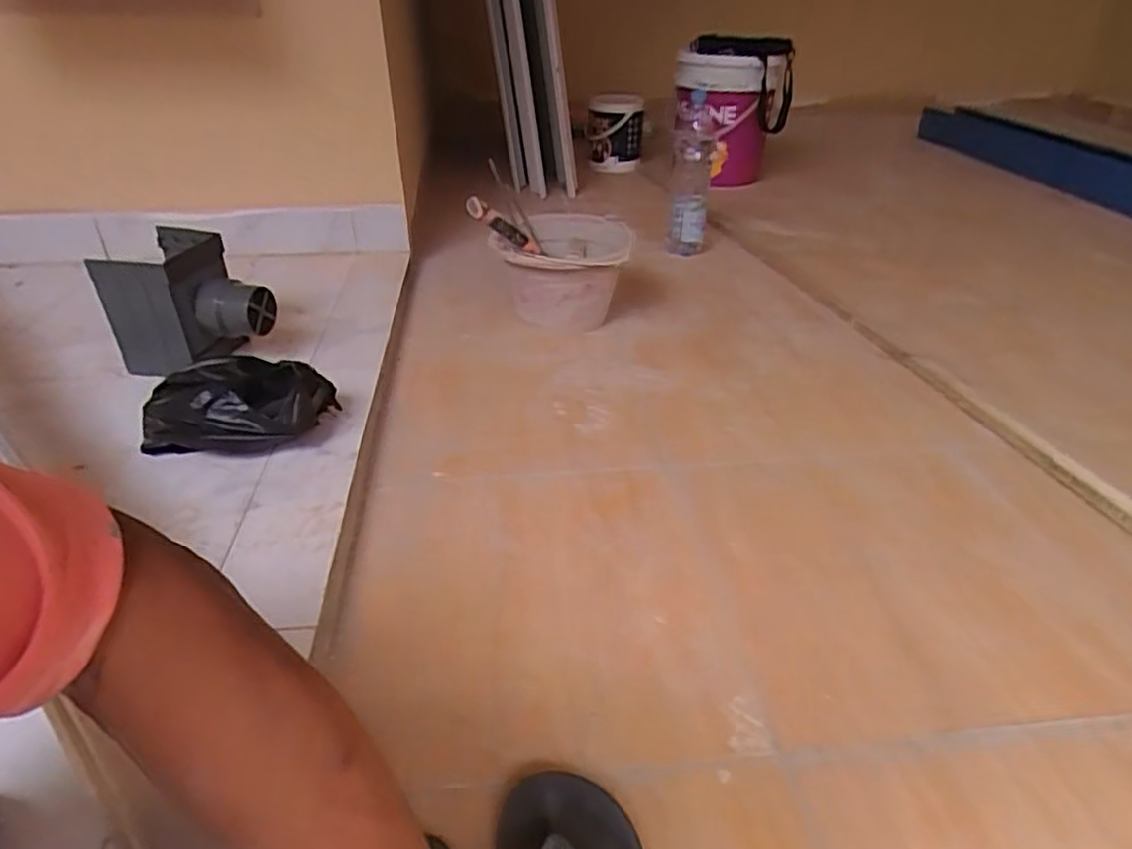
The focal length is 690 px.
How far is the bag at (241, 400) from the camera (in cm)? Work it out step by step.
Edge pixels: (142, 407), (339, 402)
Actual span ≈ 25.5 cm
Span in pixels = √((339 - 142)² + (407 - 402)²) = 197 px
Distance from the camera = focal length × actual span / span in pixels = 690 × 25.5 / 197 = 89.3 cm
